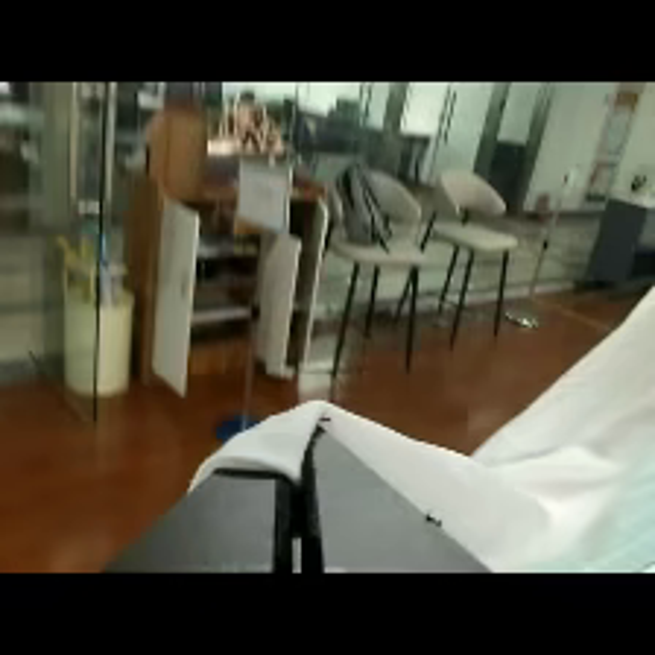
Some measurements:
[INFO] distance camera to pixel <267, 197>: 285.4 cm
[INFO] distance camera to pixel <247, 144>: 324.4 cm
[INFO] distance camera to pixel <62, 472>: 277.8 cm
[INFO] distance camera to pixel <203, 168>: 315.2 cm
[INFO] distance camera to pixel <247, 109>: 317.8 cm
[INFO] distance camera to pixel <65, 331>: 320.6 cm
